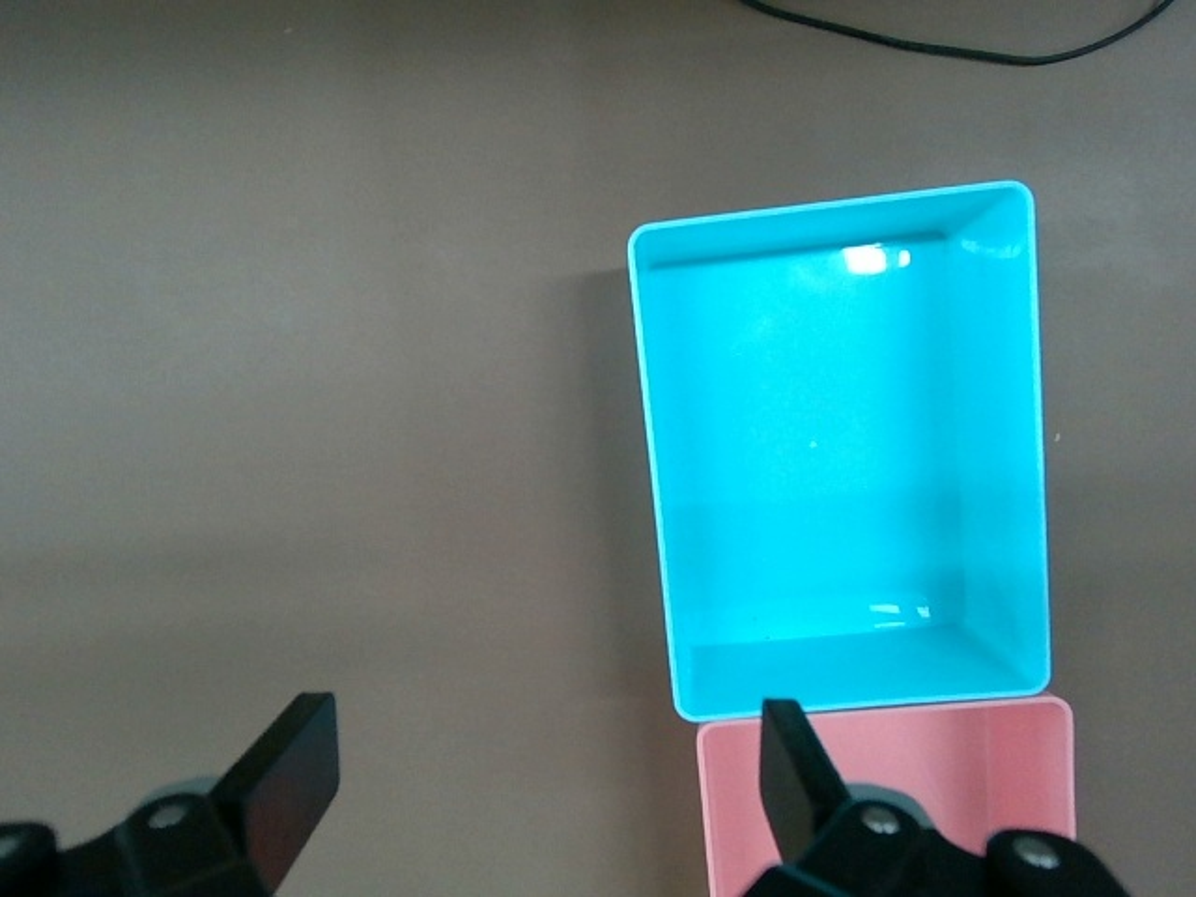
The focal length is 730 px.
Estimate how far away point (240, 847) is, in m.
0.11
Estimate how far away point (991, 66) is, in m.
0.51
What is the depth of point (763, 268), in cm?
53.6
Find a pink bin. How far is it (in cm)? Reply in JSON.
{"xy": [985, 767], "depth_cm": 56.7}
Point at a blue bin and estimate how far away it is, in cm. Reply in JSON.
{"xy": [841, 378], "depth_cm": 54.3}
